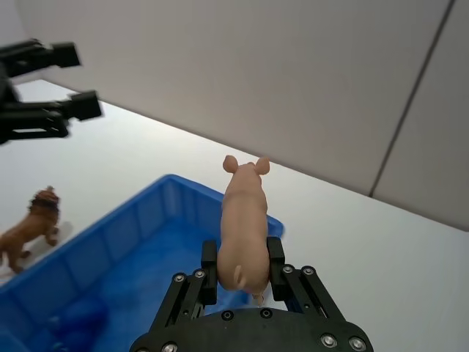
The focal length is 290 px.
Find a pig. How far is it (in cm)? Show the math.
Pixel: (243, 253)
Edges: (220, 229), (266, 231)
Apparent size = √((266 − 220)² + (231 − 229)²) = 46 px
True size ≈ 2.7 cm
Distance from the camera = focal length × true size ÷ apparent size = 290 × 2.7 ÷ 46 = 17.0 cm
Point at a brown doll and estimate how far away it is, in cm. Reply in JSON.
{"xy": [41, 220], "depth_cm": 35.1}
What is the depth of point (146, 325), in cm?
29.8
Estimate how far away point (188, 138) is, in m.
0.625
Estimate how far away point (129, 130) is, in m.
0.640
